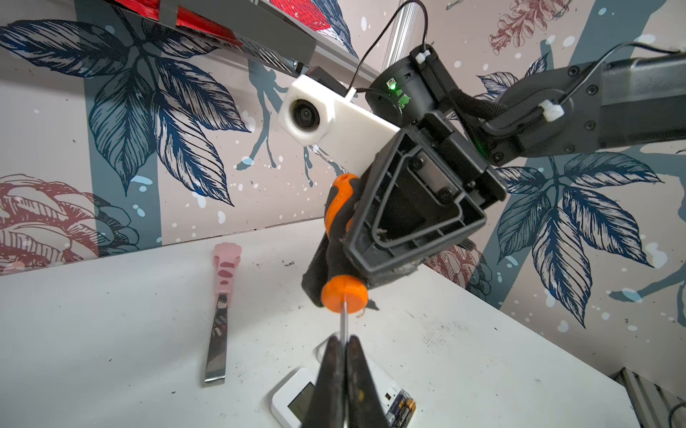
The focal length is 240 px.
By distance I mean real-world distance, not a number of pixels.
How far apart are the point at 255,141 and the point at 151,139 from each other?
0.192 m

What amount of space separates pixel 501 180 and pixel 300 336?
0.320 m

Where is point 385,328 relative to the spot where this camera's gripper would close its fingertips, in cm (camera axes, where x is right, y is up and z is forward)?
(7.5, -13.8, 31.2)

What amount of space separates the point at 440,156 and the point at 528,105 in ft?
0.291

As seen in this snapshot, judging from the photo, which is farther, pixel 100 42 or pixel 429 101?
pixel 100 42

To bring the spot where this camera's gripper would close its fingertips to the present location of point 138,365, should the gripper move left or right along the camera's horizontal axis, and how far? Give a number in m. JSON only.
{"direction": "left", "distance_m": 0.217}

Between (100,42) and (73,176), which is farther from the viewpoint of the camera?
(73,176)

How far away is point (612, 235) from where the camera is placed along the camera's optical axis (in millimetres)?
474

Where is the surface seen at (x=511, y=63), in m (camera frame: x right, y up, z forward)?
(0.387, 0.309, 0.547)

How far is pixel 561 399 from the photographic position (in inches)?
14.64

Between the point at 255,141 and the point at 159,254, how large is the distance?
0.282 m

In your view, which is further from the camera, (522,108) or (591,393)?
(591,393)

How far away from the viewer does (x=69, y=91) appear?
327mm

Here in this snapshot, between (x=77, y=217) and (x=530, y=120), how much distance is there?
1.913 ft

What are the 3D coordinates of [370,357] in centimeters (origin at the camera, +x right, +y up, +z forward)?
(4.2, -20.1, 34.8)

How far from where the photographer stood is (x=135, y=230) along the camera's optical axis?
43.4 cm

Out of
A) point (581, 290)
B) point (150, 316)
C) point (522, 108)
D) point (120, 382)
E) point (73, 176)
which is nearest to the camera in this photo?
point (522, 108)

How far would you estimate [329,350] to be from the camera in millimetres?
85

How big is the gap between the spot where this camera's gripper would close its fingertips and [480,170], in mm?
110

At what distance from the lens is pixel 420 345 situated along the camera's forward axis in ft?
1.295

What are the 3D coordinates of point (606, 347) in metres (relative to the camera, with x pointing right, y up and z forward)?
(0.550, -0.269, 0.498)

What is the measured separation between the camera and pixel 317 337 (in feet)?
1.160

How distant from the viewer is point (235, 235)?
1.756ft

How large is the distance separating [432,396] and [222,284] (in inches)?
12.79

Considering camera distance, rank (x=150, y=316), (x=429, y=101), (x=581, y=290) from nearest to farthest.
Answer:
(x=429, y=101), (x=150, y=316), (x=581, y=290)

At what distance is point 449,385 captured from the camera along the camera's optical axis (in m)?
0.341

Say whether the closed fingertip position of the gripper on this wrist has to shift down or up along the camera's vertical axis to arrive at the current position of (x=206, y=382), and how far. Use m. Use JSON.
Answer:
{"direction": "down", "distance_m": 0.121}
